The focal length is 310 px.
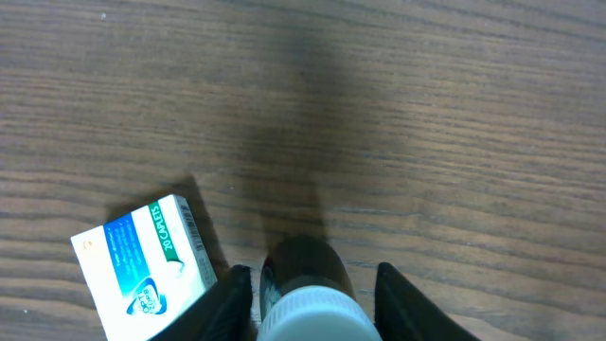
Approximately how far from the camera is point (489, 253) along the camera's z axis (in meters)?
0.178

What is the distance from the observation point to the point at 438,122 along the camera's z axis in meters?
0.190

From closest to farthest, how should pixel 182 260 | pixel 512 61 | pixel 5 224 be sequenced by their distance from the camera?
pixel 182 260, pixel 5 224, pixel 512 61

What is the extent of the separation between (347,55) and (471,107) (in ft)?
0.278

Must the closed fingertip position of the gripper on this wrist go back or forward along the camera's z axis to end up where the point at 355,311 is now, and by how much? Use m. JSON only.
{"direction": "back", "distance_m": 0.026}

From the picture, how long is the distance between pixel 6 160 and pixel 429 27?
0.270 metres

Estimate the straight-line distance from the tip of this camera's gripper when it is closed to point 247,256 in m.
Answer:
0.084

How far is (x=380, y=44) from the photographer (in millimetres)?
197

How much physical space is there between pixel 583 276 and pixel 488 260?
0.188 ft

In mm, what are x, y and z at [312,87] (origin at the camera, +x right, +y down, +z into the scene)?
(4, -52, 191)

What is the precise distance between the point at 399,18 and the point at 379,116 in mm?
70

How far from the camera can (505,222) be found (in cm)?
18.2

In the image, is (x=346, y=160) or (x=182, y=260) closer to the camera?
(x=182, y=260)

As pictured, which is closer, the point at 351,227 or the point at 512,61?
the point at 351,227

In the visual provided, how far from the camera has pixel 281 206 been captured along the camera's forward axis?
0.178 meters

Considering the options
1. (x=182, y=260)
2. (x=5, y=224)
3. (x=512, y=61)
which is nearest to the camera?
(x=182, y=260)

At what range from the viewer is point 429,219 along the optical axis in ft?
0.590

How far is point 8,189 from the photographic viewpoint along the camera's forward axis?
173 mm

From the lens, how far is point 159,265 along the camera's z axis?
141 mm

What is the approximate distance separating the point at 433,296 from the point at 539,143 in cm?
11.7

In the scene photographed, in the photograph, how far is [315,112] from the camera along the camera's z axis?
0.188 meters

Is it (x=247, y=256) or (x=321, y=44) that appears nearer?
(x=247, y=256)

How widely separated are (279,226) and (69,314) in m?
0.121

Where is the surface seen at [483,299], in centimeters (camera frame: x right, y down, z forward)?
(10.1, 7.3, 17.3)

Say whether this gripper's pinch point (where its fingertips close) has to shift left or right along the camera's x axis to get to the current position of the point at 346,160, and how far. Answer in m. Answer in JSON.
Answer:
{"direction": "right", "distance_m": 0.025}

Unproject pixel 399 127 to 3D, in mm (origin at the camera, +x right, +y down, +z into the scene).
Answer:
(57, -27, 189)

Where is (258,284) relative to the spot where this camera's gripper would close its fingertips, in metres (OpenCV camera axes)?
(-0.025, 0.029, 0.074)
